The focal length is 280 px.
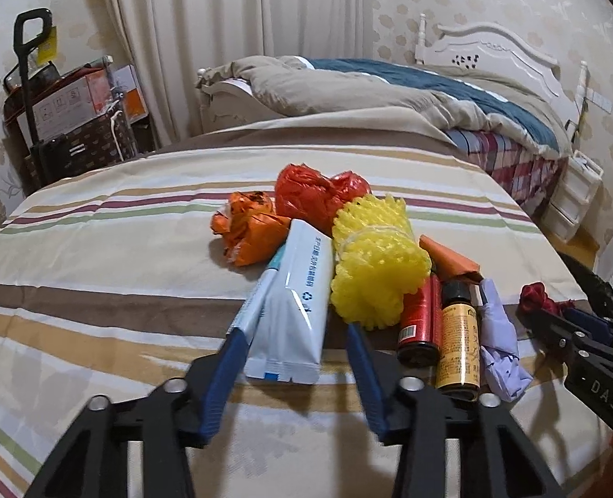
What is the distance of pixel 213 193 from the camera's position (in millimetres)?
253

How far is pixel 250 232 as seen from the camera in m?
0.166

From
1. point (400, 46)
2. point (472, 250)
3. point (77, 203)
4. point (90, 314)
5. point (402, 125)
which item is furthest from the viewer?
point (400, 46)

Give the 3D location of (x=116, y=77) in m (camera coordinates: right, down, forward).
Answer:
(-1.025, -0.978, 1.016)

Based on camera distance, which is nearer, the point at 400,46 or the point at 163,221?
the point at 163,221

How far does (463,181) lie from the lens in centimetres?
28.4

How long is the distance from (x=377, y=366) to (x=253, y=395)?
0.068 meters

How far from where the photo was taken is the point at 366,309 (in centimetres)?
13.0

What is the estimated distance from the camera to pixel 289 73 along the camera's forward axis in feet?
2.038

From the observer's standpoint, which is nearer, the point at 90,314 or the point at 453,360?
the point at 453,360

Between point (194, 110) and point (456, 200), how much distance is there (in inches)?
74.50

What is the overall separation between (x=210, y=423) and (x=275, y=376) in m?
0.051

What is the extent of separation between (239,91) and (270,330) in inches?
34.60

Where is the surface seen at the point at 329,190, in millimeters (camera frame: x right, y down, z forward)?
(16, -42, 191)

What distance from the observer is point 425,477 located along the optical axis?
0.040 metres

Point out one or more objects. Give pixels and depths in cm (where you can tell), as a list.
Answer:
- yellow foam net (374, 259)
- orange wrapper (247, 233): 17.0 cm
- red plastic bag (314, 192): 18.8 cm
- striped cloth (113, 277): 17.1 cm
- white-blue pouch (296, 304): 12.2 cm

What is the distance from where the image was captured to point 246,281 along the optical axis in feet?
0.565

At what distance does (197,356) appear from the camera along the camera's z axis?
132 millimetres
